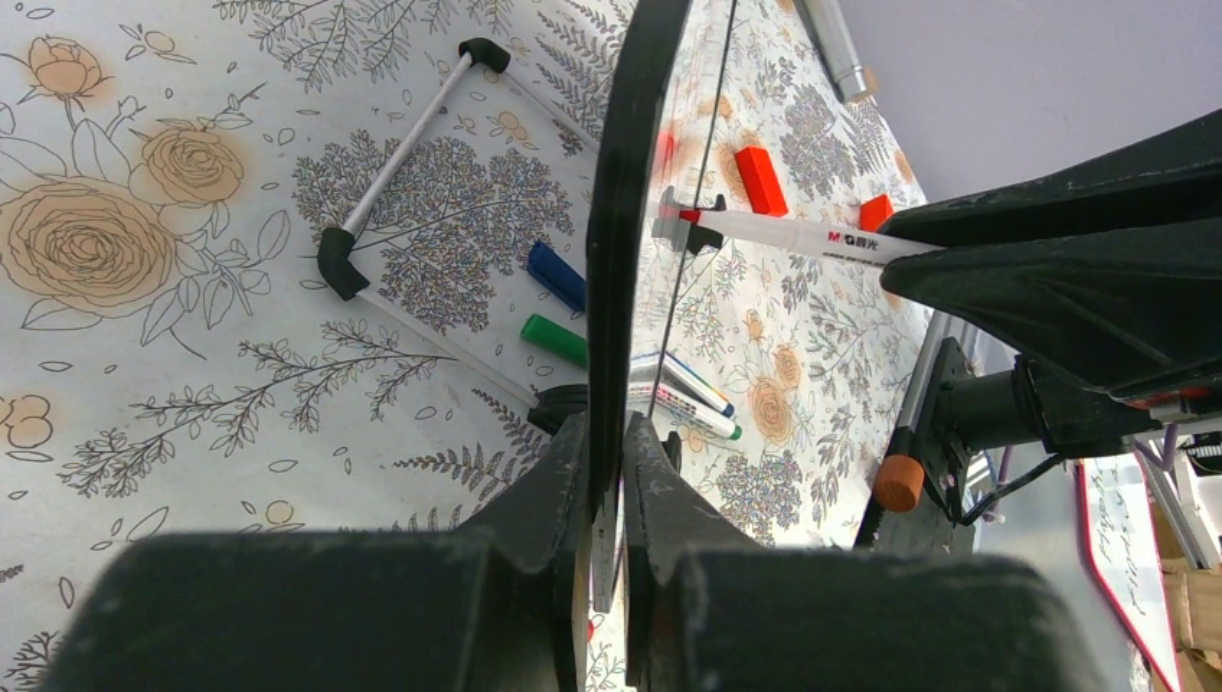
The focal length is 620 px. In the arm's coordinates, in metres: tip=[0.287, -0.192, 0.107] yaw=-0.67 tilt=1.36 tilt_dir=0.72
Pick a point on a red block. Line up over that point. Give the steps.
Red block: at (752, 159)
Going straight down, the gripper lands at: (426, 493)
Error right in the image ≈ 0.200 m
Error up in the image ≈ 0.256 m
Image right, in the arm's axes = (cos(yaw), sin(yaw)) = (cos(-0.67), sin(-0.67)) = (0.784, -0.621)
Image up, in the arm's axes = (-sin(yaw), cos(yaw)) = (0.621, 0.784)
Move = error right * image right + error up * image up = 0.200 * (0.784, -0.621) + 0.256 * (0.621, 0.784) = (0.316, 0.077) m
Goal = tip + move = (0.287, -0.192) + (0.316, 0.077) = (0.603, -0.115) m
Length of the move = sqrt(0.316^2 + 0.077^2) = 0.325 m
Already lined up (within 0.02 m)? 0.325 >= 0.02, so no
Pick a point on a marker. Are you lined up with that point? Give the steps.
Marker: at (680, 404)
Going straight down, the gripper lands at: (426, 493)
Error right in the image ≈ 0.125 m
Error up in the image ≈ 0.061 m
Image right, in the arm's axes = (cos(yaw), sin(yaw)) = (cos(-0.67), sin(-0.67)) = (0.784, -0.621)
Image up, in the arm's axes = (-sin(yaw), cos(yaw)) = (0.621, 0.784)
Move = error right * image right + error up * image up = 0.125 * (0.784, -0.621) + 0.061 * (0.621, 0.784) = (0.136, -0.030) m
Goal = tip + move = (0.287, -0.192) + (0.136, -0.030) = (0.423, -0.222) m
Length of the move = sqrt(0.136^2 + (-0.030)^2) = 0.139 m
Lined up (within 0.02 m)? 0.139 >= 0.02, so no
